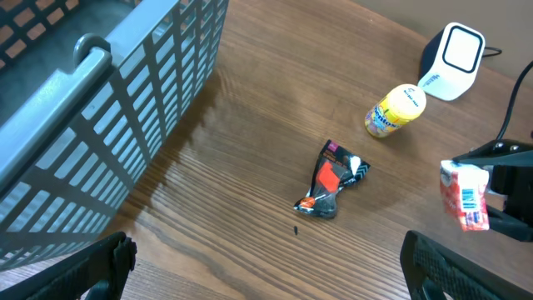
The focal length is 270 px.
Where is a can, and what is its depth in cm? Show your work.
Location: (398, 108)
Edges: (366, 128), (423, 91)
Span in the image = sqrt((423 - 366)^2 + (128 - 91)^2) = 68 px
True span: about 10.8 cm
Depth = focal length * true span / span in the image = 270 * 10.8 / 68 = 42.9 cm
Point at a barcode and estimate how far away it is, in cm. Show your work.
Location: (467, 192)
Edges: (467, 189), (469, 209)
Span in the image = sqrt((469 - 467)^2 + (209 - 189)^2) = 20 px
True span: about 2.0 cm
Depth = focal length * true span / span in the image = 270 * 2.0 / 20 = 27.0 cm
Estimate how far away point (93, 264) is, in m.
0.076
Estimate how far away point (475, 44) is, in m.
0.526
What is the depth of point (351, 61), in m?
0.555
